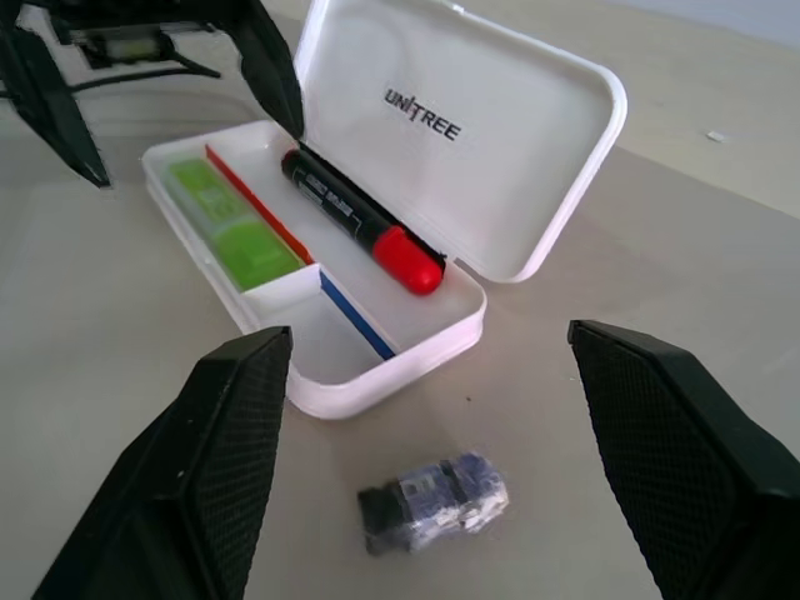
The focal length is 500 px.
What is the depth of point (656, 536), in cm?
7.1
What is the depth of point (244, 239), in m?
0.22
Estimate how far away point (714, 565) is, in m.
0.06
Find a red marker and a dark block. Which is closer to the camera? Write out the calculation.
Red marker: pixel (356, 218), depth ≈ 23.5 cm
Dark block: pixel (430, 501), depth ≈ 14.1 cm
Comparison: 14.1 < 23.5
Closer to the camera: dark block
